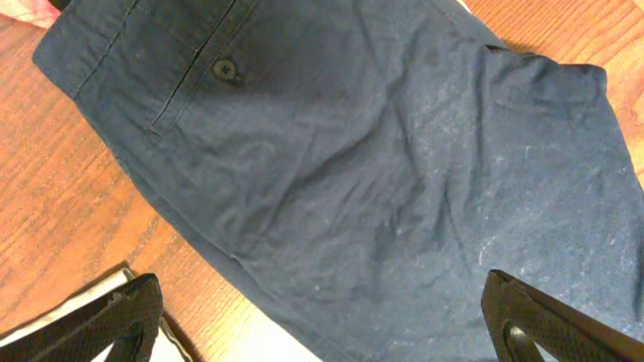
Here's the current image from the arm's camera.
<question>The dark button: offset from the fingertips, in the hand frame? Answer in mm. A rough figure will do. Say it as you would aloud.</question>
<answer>Left sixty-nine millimetres, up forty-eight millimetres, forward one hundred seventy-seven millimetres.</answer>
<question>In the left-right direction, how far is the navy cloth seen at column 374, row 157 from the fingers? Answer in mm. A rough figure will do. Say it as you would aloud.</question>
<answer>Right forty-one millimetres.</answer>
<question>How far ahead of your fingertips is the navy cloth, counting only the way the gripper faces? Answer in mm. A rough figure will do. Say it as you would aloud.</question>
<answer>One hundred sixty-two millimetres.</answer>
